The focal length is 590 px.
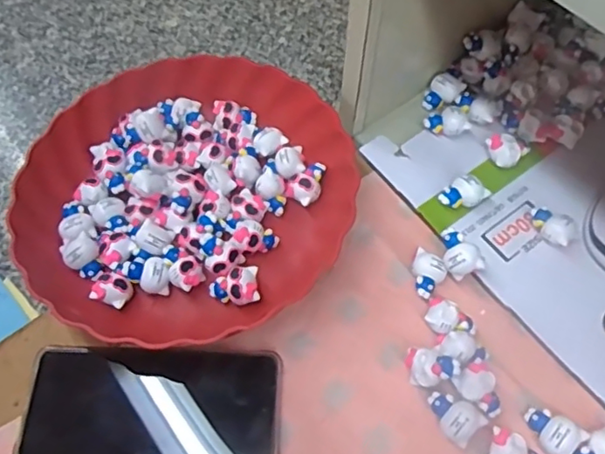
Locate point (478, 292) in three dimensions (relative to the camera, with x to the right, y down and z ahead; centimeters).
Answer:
(12.6, 4.7, 42.1)

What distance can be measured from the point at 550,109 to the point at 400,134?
0.396 feet

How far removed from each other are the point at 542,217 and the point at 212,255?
0.239 metres

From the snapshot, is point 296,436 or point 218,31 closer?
point 296,436

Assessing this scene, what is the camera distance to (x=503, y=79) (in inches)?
18.78

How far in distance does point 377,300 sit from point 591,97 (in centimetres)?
23.6

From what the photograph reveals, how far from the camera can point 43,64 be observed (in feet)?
1.769

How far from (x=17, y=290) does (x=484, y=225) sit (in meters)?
0.347

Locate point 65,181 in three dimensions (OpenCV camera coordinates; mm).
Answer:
(-180, -35, 443)

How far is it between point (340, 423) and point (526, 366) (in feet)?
0.430

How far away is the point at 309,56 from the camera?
1.783 feet

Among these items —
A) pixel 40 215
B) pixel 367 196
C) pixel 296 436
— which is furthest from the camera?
pixel 367 196

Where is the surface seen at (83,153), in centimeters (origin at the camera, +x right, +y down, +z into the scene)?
(-17.2, -5.8, 45.8)

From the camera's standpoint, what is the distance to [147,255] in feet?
1.393

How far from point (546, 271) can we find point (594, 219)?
0.203ft

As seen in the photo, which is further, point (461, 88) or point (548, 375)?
point (461, 88)

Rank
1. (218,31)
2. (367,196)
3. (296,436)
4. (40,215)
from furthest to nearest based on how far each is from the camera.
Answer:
1. (218,31)
2. (367,196)
3. (40,215)
4. (296,436)

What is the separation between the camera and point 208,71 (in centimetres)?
48.6

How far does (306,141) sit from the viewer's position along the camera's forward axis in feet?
1.524

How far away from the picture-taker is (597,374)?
389mm

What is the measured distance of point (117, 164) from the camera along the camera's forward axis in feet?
1.468

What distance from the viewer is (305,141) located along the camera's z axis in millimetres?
465

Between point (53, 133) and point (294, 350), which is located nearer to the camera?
point (294, 350)
